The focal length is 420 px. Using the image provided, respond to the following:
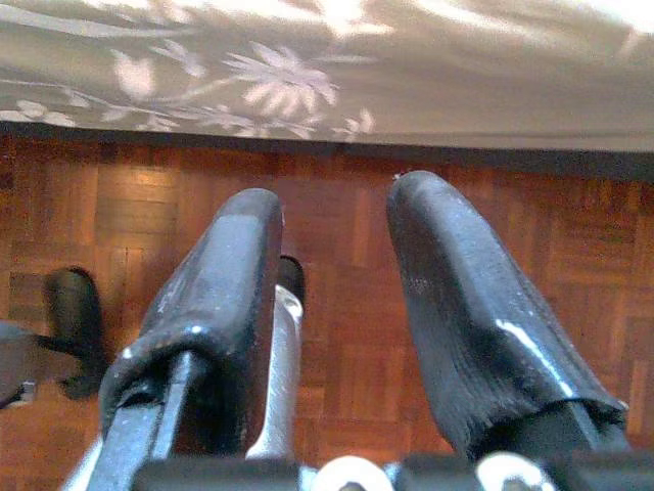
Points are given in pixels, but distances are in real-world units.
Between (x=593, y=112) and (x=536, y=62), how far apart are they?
10.6 cm

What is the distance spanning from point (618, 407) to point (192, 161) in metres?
0.68

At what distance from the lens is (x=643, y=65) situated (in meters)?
0.29

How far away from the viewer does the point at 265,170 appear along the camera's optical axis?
0.67 meters

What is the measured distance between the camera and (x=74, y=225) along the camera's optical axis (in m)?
0.67

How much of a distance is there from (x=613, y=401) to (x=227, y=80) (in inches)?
13.69

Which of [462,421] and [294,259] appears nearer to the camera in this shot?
[462,421]

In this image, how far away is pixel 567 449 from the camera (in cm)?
5.9

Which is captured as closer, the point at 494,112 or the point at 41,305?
the point at 494,112

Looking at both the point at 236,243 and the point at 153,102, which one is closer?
the point at 236,243

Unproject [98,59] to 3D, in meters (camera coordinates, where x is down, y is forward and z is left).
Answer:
(-0.140, 0.313, 0.172)

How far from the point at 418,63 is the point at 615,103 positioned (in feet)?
0.58

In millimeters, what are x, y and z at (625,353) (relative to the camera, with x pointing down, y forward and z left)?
(195, 716, -536)

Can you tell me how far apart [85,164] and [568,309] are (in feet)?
2.80

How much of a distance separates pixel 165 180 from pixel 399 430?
579 millimetres

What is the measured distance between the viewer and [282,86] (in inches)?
13.99

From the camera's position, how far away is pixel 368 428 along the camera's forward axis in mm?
707

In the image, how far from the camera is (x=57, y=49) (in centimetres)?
30.2

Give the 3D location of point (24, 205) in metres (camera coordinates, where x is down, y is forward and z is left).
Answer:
(-0.061, 0.667, 0.486)

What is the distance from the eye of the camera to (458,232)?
67mm

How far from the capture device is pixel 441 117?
1.287ft

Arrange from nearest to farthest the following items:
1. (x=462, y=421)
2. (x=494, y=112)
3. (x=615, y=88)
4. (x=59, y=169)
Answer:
(x=462, y=421) → (x=615, y=88) → (x=494, y=112) → (x=59, y=169)

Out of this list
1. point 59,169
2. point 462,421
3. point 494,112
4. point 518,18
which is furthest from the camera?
point 59,169
